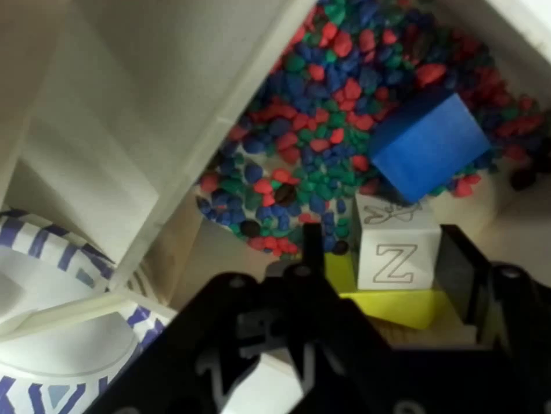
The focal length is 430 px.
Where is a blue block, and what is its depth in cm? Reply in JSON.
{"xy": [431, 146], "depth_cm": 15.2}
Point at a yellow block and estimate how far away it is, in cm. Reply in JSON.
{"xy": [399, 306], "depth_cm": 17.1}
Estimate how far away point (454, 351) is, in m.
0.095
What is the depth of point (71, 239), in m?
0.190
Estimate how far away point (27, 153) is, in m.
0.177
